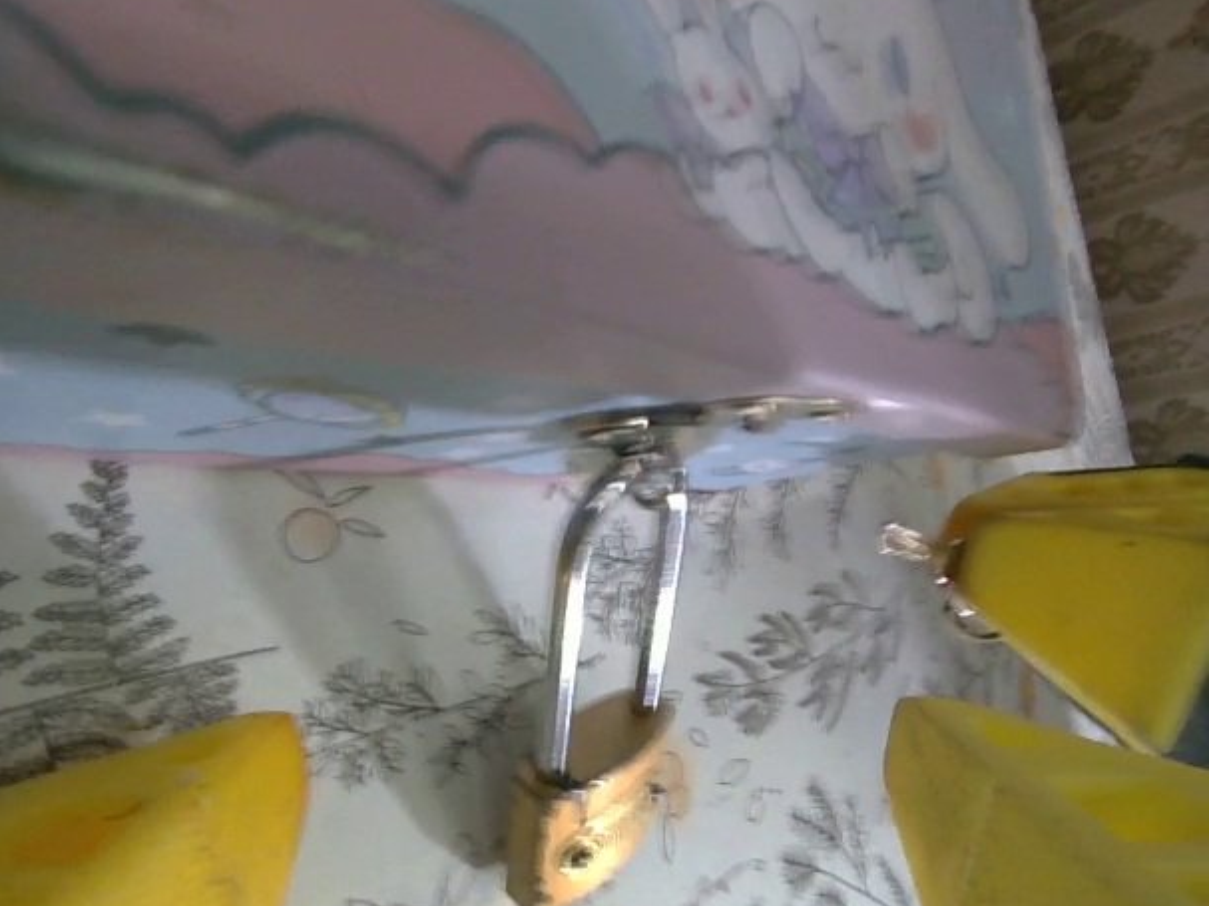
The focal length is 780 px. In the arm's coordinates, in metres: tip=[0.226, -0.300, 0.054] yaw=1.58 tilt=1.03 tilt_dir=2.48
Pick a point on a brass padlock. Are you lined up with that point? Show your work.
Brass padlock: at (586, 793)
Going straight down, the gripper lands at: (423, 735)
Offset right in the image ≈ 0.014 m
Offset up in the image ≈ -0.007 m
Image right, in the arm's axes = (cos(yaw), sin(yaw)) = (cos(1.58), sin(1.58)) = (-0.009, 1.000)
Image up, in the arm's axes = (-sin(yaw), cos(yaw)) = (-1.000, -0.009)
Move = offset right × image right + offset up × image up = 0.014 × (-0.009, 1.000) + (-0.007) × (-1.000, -0.009) = (0.007, 0.014) m
New position = tip + move = (0.226, -0.300) + (0.007, 0.014) = (0.233, -0.286) m
Distance to move = √(0.007² + 0.014²) = 0.016 m
Lined up (within 0.02 m)? 0.016 < 0.02, so yes
